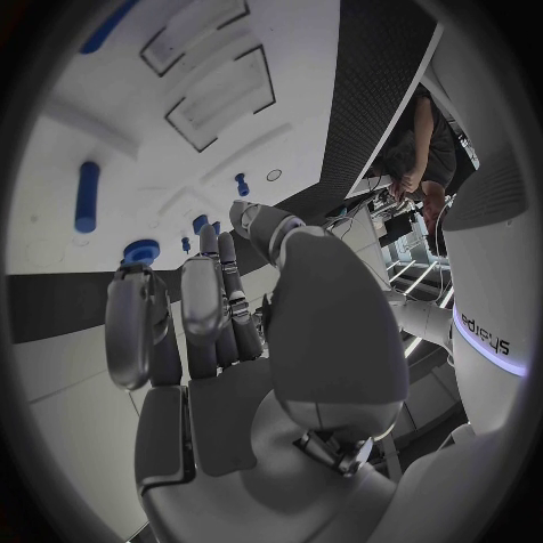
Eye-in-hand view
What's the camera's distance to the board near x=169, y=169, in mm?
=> 111 millimeters
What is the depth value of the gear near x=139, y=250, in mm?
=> 174 millimeters
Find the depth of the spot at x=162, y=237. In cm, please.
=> 20.1 centimeters
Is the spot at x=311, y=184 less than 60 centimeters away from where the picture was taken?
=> yes
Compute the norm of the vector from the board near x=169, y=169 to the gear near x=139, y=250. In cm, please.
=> 12.8 centimeters
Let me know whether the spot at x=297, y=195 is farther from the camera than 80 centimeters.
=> no
